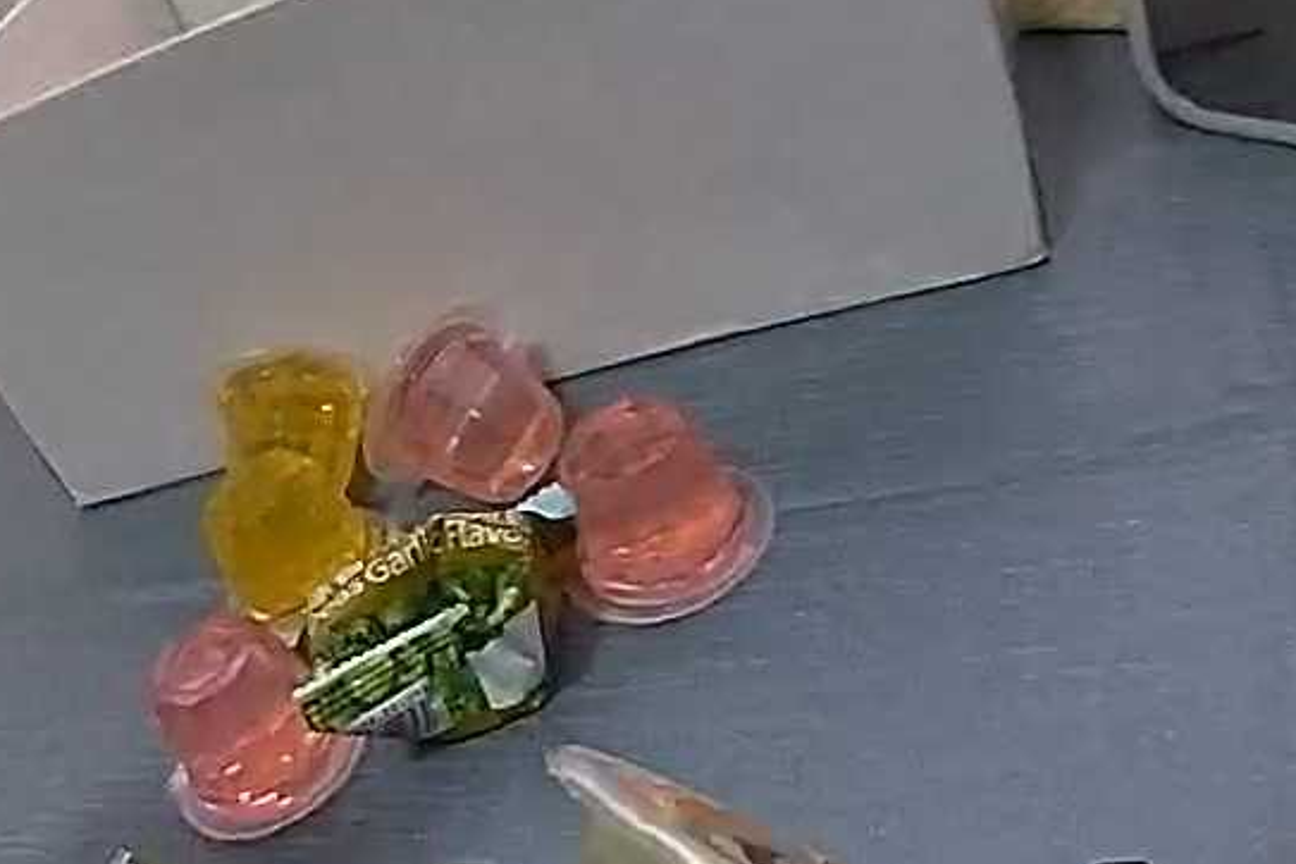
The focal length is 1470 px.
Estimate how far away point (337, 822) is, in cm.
28.1
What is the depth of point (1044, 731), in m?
0.250
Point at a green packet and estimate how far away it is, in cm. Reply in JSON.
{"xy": [430, 640], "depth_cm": 28.0}
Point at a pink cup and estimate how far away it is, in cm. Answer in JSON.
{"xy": [218, 693], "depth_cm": 27.4}
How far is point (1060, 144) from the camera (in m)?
0.387
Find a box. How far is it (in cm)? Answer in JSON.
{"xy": [616, 36], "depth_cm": 30.6}
